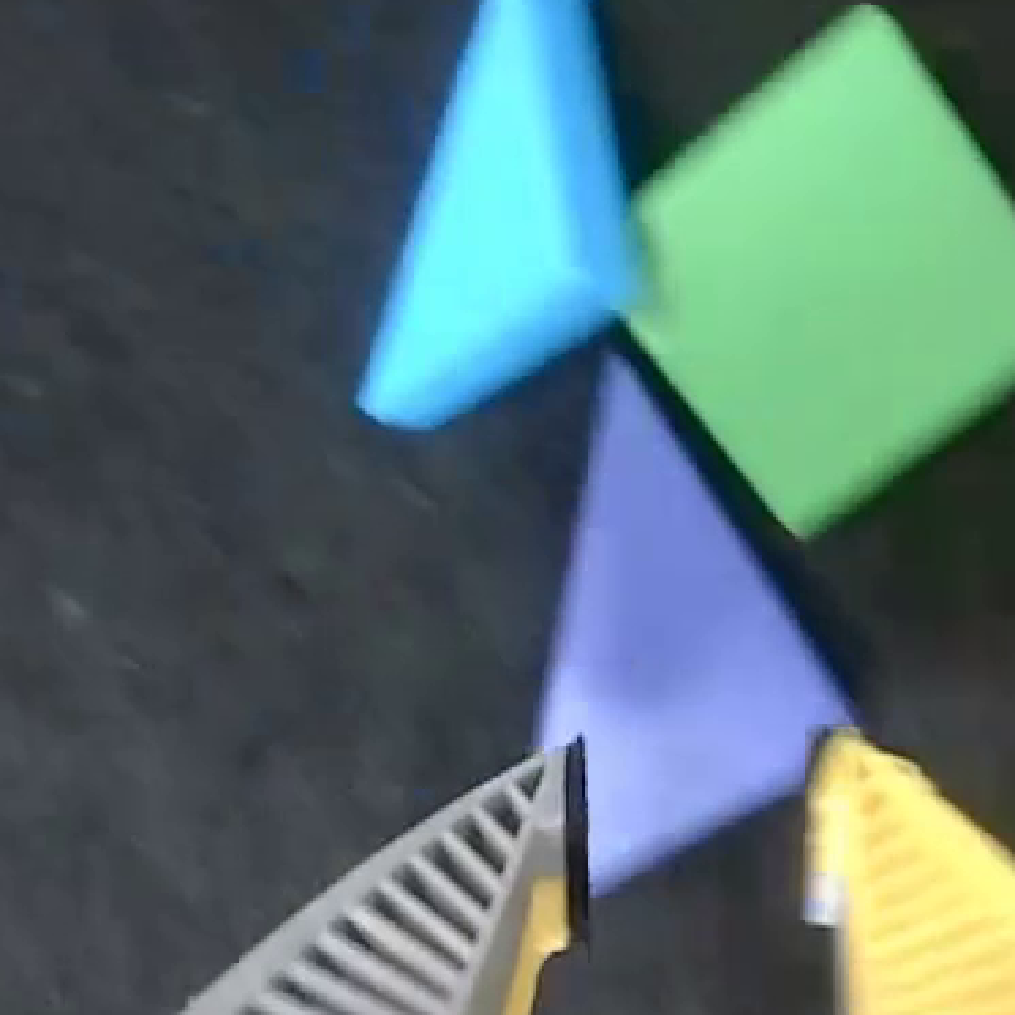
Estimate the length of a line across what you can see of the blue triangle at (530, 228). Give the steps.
Actual size ≈ 3.8 cm
Opposite edges: (476, 403), (595, 24)
Apparent size = √((595 - 476)² + (403 - 24)²) = 397 px
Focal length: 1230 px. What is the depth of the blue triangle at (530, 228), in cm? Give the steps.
Distance = focal length × actual size / apparent size = 1230 × 3.8 / 397 = 11.8 cm
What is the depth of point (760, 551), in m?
0.14
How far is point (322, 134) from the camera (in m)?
0.13
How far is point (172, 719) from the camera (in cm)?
15.0
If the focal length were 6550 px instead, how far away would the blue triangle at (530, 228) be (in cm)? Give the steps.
Distance = focal length × actual size / apparent size = 6550 × 3.8 / 397 = 62.7 cm
